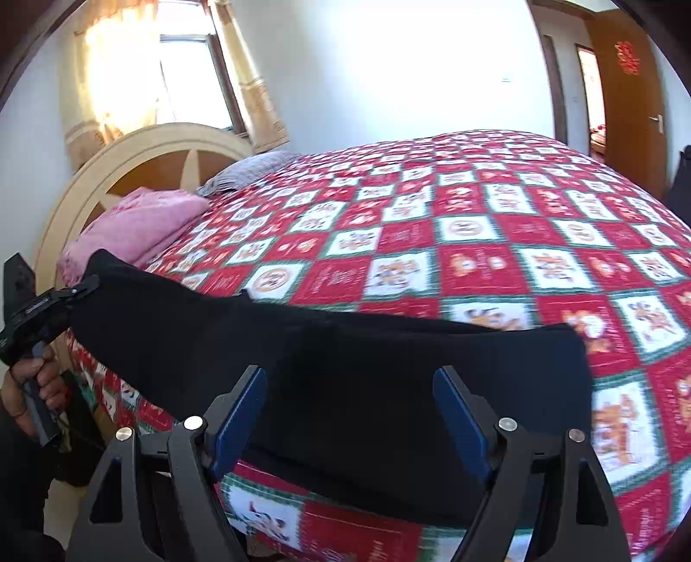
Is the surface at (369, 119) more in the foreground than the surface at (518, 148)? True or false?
False.
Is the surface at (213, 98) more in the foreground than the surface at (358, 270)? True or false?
False.
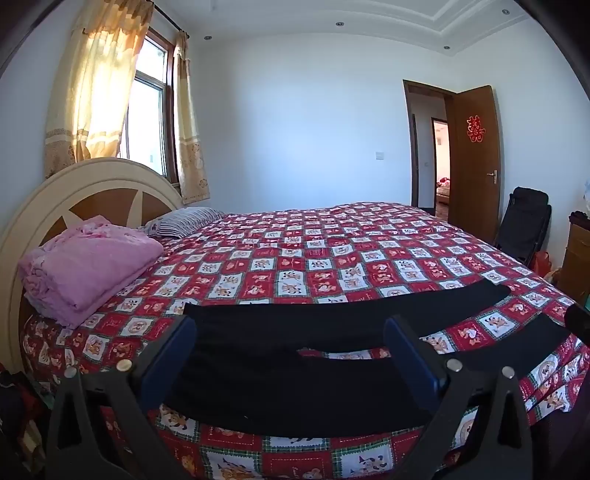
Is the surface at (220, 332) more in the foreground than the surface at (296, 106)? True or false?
True.
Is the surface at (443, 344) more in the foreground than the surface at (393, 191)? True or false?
True.
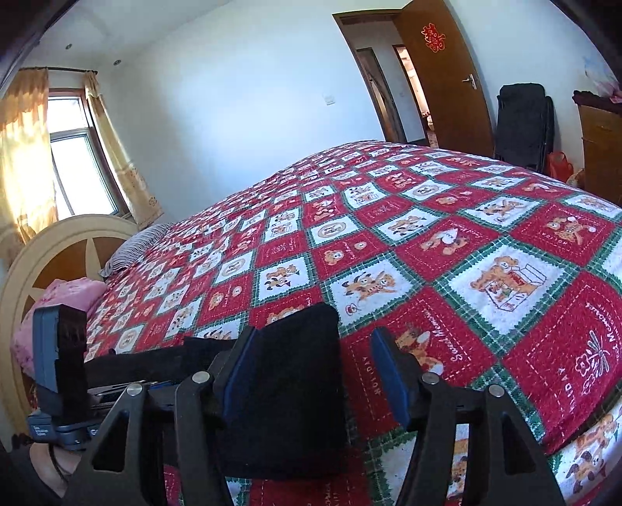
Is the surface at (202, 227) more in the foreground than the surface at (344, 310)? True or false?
False.
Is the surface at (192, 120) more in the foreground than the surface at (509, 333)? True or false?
False.
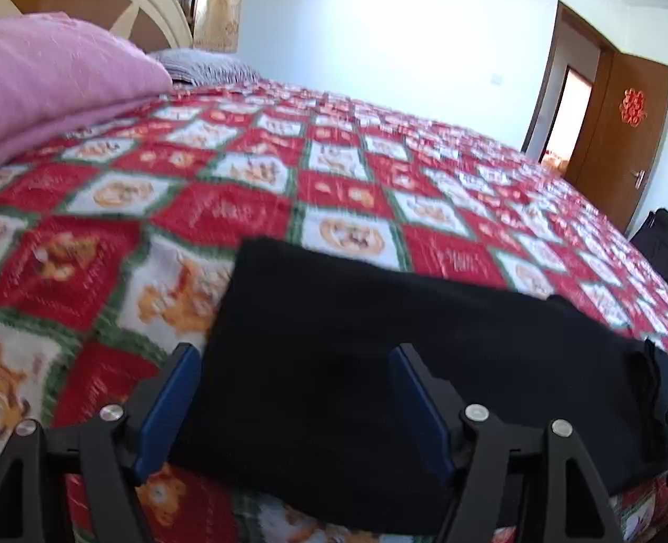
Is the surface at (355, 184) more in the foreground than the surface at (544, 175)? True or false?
True.
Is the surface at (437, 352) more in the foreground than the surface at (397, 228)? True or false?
True.
